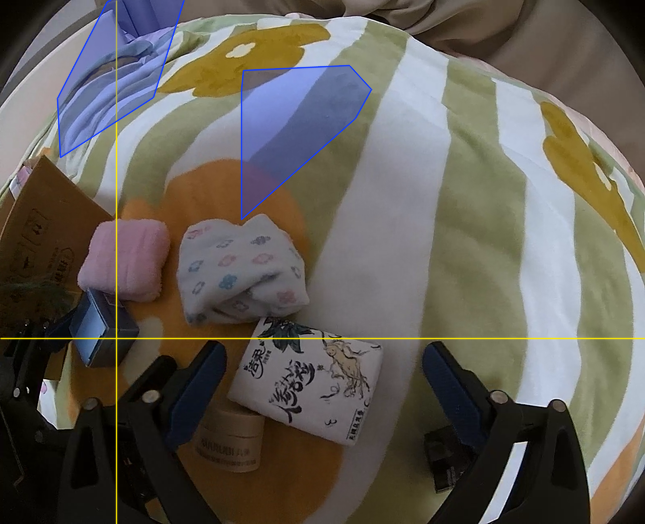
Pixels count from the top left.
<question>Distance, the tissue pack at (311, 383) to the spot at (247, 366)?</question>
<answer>about 31mm</answer>
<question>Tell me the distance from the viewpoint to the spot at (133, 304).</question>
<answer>about 132mm</answer>
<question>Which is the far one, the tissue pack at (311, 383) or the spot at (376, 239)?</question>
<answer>the spot at (376, 239)</answer>
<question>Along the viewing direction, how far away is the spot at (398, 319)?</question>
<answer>about 124mm</answer>
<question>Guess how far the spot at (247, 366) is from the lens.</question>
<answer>about 105mm</answer>
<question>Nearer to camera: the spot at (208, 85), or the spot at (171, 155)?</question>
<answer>the spot at (171, 155)</answer>
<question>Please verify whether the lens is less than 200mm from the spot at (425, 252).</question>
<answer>yes</answer>
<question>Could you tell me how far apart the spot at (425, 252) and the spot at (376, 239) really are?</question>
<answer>about 32mm</answer>
